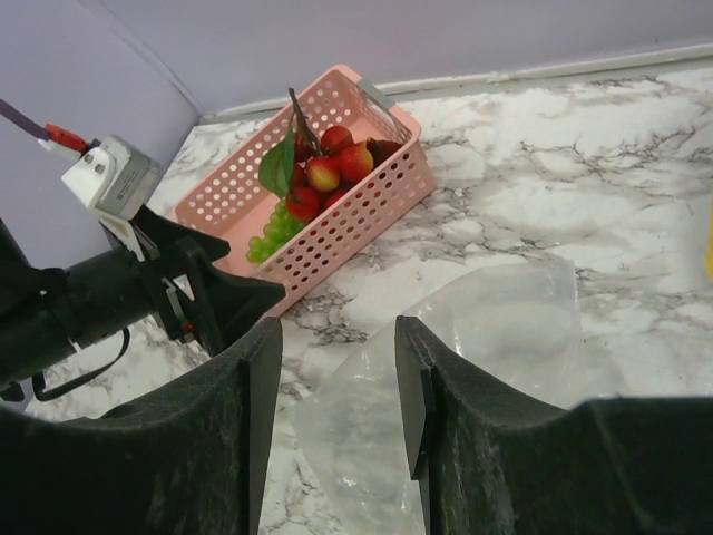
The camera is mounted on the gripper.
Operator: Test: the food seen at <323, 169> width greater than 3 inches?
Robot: No.
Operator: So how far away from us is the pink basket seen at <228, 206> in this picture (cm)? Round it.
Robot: 61
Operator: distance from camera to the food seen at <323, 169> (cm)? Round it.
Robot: 46
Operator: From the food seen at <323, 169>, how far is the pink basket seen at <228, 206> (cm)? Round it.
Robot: 20
